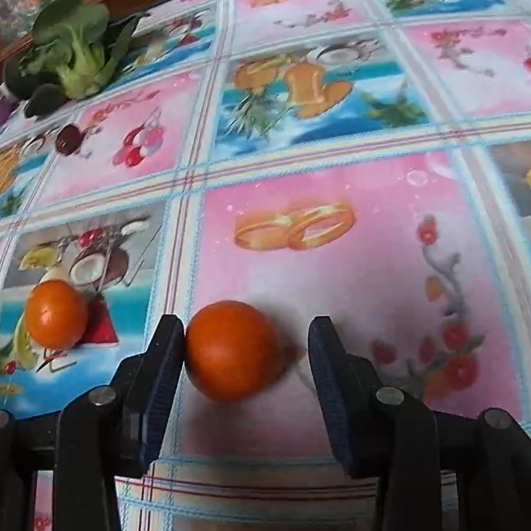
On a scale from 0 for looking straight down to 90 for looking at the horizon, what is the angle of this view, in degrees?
about 35 degrees
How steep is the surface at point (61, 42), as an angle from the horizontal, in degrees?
about 61 degrees
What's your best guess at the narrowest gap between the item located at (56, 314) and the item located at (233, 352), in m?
about 0.07 m
